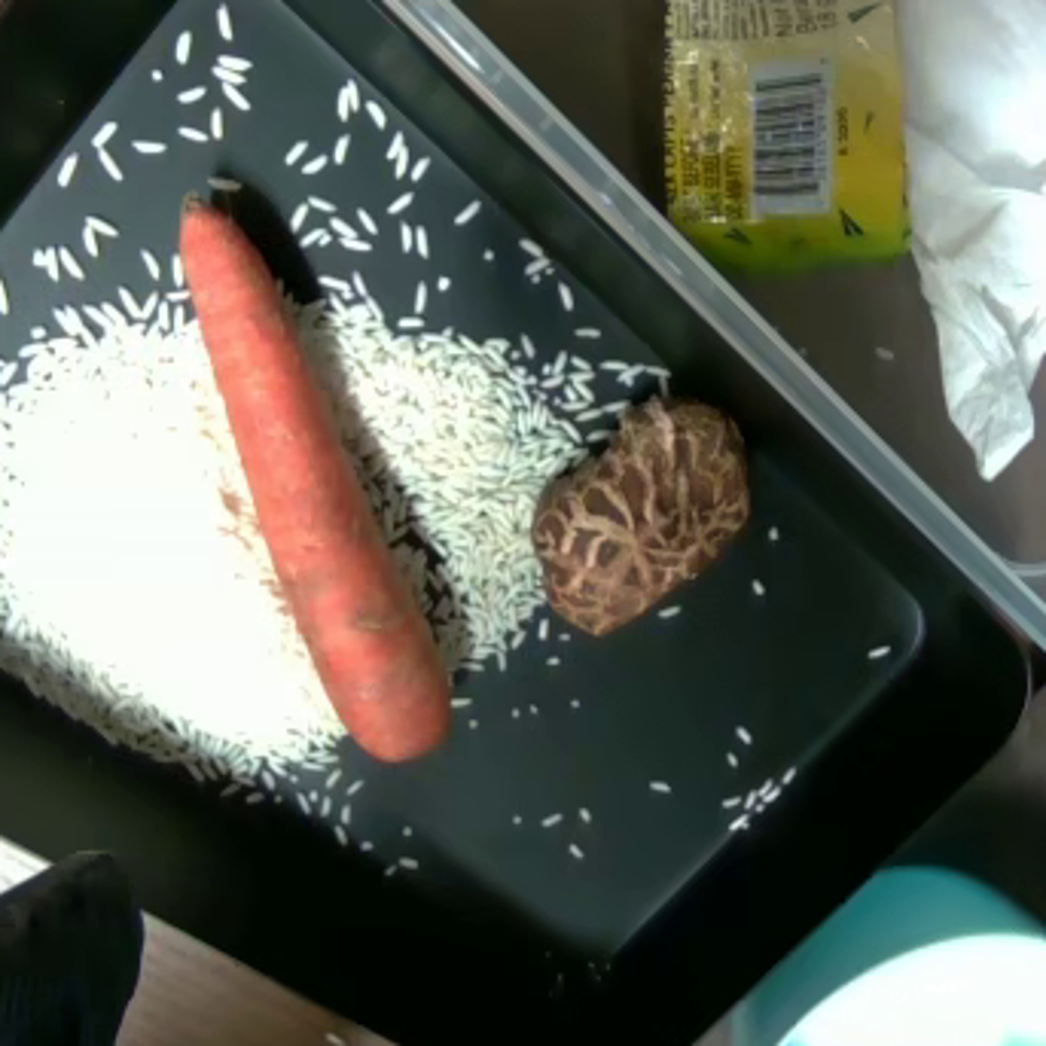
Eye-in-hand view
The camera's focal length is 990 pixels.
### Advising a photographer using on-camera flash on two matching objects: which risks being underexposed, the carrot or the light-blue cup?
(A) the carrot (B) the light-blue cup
(B)

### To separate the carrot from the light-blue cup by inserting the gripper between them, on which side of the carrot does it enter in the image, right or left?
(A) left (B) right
(B)

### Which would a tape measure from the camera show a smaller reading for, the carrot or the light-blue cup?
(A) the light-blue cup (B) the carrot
(B)

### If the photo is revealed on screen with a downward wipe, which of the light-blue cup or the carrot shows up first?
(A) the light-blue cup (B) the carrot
(B)

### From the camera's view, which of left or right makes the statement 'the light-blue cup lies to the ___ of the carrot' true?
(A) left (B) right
(B)

